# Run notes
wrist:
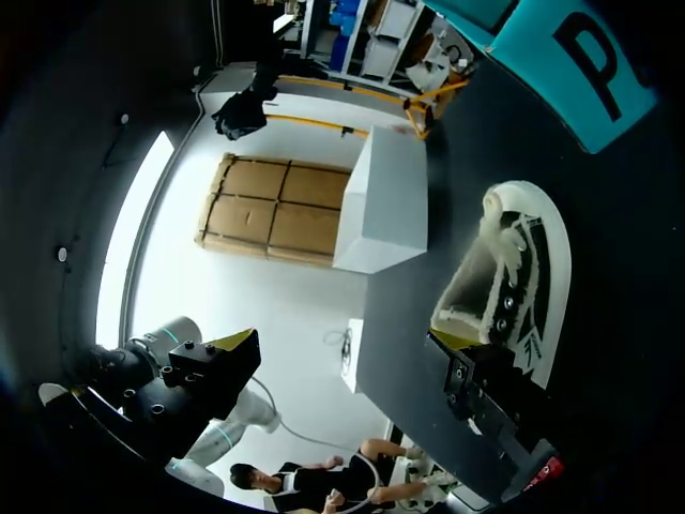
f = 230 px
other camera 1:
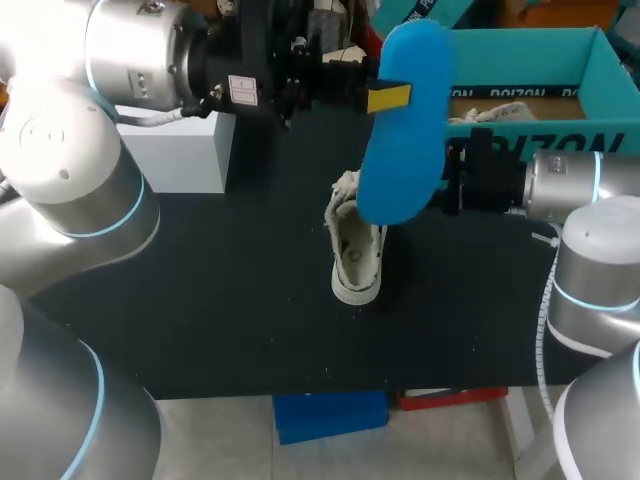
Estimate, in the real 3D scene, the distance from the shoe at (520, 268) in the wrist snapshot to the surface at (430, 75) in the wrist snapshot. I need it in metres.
About 2.46 m.

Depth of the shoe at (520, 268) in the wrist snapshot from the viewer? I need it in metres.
Around 0.14 m.

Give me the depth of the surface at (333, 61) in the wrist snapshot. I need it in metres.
Somewhere near 1.56 m.

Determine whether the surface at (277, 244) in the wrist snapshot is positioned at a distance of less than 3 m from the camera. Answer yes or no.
yes

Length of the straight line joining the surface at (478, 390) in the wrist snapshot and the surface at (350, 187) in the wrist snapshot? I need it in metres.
My estimate is 0.79 m.

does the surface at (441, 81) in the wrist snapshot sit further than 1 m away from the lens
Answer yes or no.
yes

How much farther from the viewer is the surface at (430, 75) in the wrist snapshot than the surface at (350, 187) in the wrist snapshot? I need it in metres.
By about 0.83 m.

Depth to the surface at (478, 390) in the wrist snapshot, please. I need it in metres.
The surface at (478, 390) in the wrist snapshot sits about 0.06 m away.

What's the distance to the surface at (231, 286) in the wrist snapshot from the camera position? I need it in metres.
Approximately 1.53 m.

